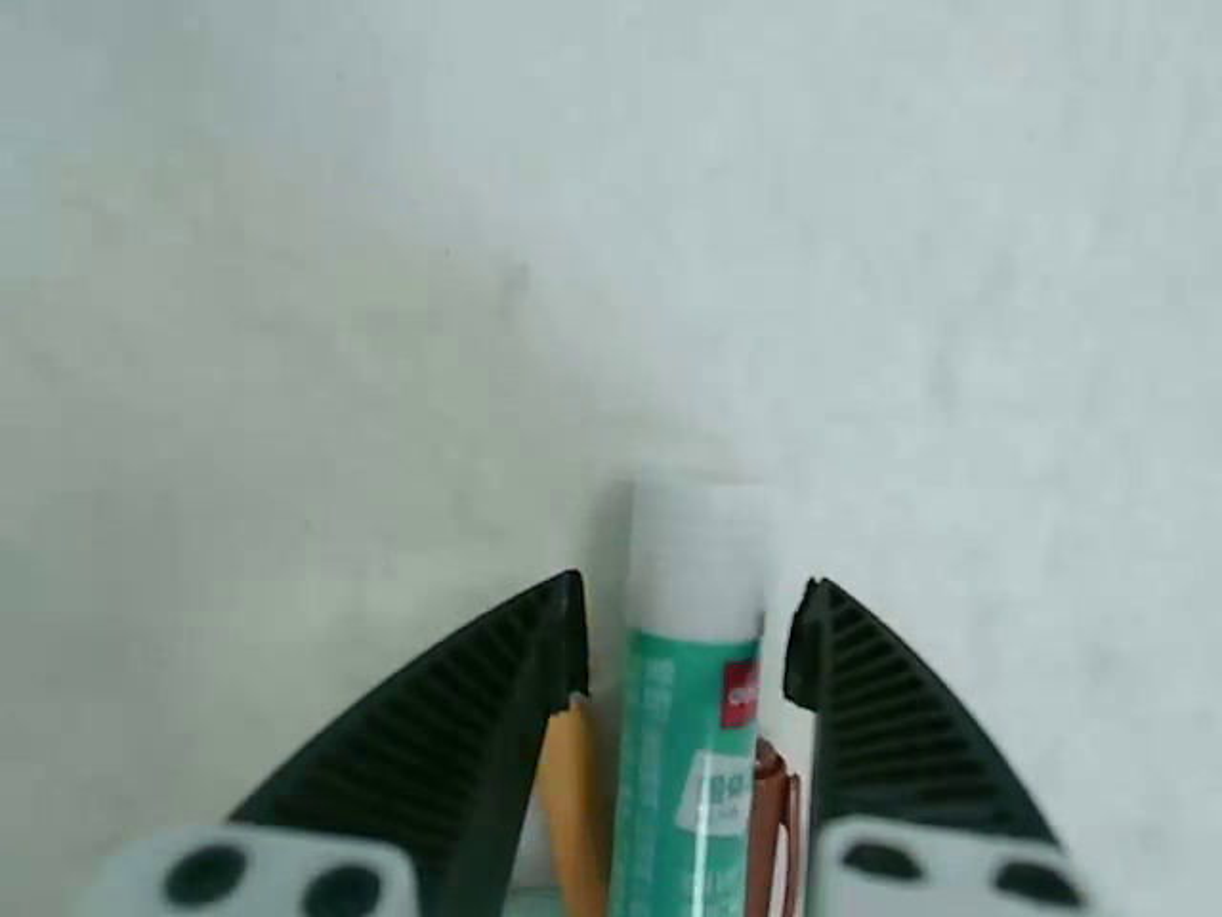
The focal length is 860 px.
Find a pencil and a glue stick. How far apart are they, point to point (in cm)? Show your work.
Pencil: pixel (571, 805), depth ≈ 14.4 cm
Glue stick: pixel (694, 726), depth ≈ 12.5 cm
Offset in the image plane ≈ 2.7 cm
Depth offset = 14.4 − 12.5 = 1.9 cm
Distance = √(offset in the image plane² + depth offset²) = √(2.7² + 1.9²) = 3.3 cm
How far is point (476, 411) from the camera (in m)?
0.153
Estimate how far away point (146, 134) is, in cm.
14.6
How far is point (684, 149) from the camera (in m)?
0.146
